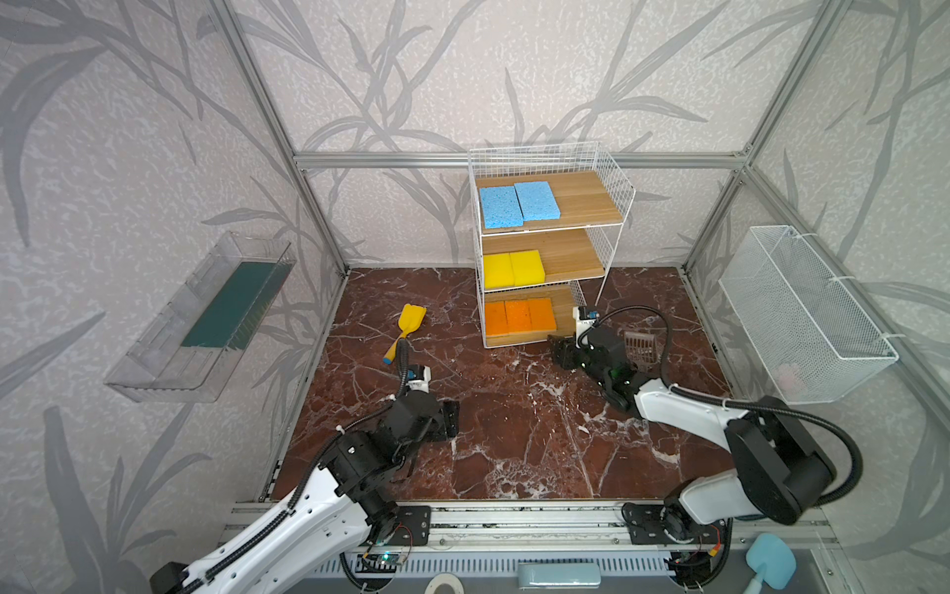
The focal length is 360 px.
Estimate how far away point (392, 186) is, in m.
1.05
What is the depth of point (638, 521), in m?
0.75
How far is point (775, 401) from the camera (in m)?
0.48
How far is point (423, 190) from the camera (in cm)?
105.7
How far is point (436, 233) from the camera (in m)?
1.18
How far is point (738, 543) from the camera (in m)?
0.73
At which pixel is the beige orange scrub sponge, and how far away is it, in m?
(501, 317), 1.068 m
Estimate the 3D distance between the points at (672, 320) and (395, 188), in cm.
90.9
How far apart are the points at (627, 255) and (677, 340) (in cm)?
35.1
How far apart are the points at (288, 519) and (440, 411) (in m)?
0.27
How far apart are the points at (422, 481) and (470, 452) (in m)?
0.12
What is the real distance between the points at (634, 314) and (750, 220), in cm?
39.7
